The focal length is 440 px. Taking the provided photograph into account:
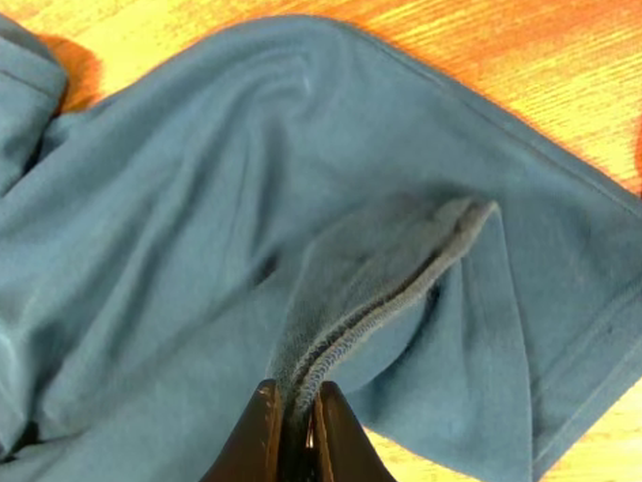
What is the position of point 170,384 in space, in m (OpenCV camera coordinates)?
(-0.090, 0.086, 0.261)

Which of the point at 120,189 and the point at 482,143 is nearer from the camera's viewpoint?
the point at 482,143

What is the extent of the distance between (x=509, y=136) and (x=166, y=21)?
20.6 cm

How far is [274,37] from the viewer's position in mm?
232

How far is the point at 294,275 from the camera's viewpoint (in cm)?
25.1

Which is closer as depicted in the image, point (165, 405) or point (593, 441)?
point (593, 441)

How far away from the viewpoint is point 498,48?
22.4 cm

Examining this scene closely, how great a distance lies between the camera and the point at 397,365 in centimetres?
23.2

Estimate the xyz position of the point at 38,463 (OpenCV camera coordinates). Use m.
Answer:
(-0.186, 0.146, 0.281)

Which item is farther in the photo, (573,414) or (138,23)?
(138,23)

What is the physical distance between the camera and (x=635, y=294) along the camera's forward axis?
8.48 inches

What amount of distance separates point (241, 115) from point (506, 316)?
0.179 metres

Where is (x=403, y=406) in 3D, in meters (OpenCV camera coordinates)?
(0.043, 0.086, 0.231)

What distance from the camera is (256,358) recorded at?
9.75 inches

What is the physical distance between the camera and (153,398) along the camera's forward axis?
0.862 ft

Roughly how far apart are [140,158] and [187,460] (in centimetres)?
18.1

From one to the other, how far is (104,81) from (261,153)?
0.117m

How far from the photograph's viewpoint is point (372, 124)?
237mm

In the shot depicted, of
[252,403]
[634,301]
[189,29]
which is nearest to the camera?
[252,403]

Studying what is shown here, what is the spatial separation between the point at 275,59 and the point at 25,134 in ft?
0.551

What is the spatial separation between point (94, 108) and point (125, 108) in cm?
2.9

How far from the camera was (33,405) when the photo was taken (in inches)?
11.21

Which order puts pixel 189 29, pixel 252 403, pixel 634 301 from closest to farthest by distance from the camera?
pixel 252 403
pixel 634 301
pixel 189 29
